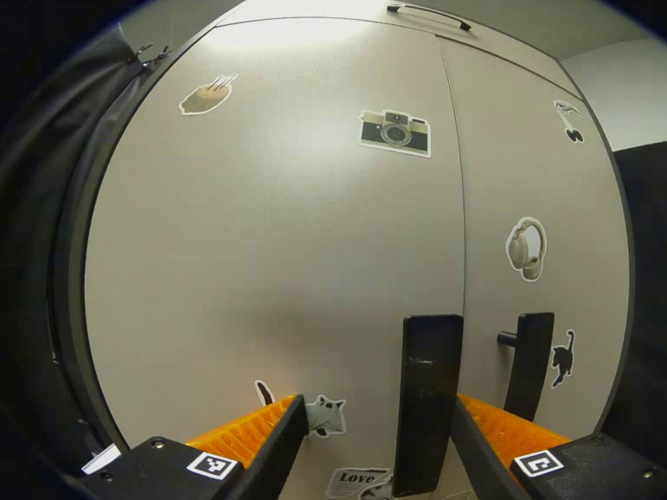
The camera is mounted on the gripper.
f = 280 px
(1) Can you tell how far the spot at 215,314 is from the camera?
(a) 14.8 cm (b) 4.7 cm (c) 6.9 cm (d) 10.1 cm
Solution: a
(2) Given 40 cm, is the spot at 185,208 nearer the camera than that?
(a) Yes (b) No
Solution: a
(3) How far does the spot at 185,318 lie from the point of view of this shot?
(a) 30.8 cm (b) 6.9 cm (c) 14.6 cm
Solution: c
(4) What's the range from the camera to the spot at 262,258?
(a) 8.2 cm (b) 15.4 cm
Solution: b
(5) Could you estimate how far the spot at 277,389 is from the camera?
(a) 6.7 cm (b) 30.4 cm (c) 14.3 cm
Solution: c
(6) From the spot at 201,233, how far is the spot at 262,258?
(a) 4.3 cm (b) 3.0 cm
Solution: a
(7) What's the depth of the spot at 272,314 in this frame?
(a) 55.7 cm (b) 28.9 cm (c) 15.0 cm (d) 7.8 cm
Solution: c
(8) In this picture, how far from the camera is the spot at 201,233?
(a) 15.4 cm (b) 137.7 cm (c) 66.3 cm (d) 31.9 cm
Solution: a
